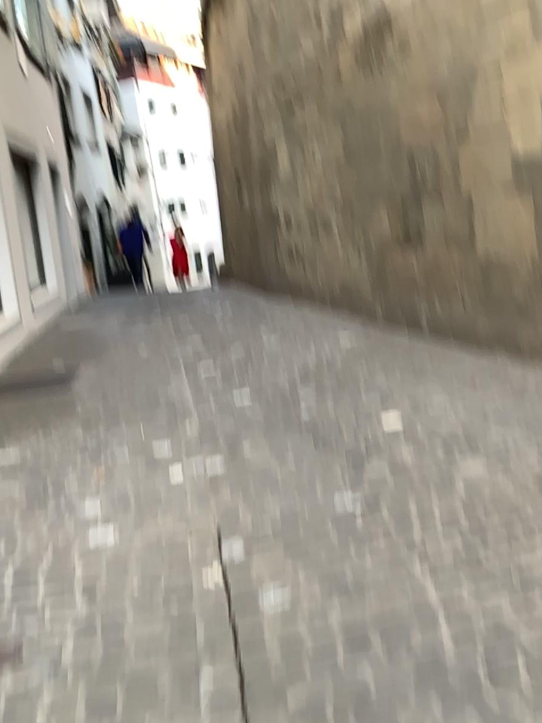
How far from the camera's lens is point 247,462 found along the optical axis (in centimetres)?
488

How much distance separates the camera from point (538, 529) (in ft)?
11.7

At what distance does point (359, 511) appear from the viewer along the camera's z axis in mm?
4016

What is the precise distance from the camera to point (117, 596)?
11.1ft

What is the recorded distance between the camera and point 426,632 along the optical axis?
2883 millimetres

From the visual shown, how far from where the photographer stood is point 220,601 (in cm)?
330

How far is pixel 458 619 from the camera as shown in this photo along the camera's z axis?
2941 millimetres

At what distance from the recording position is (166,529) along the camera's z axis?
4051 millimetres

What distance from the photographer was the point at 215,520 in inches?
161
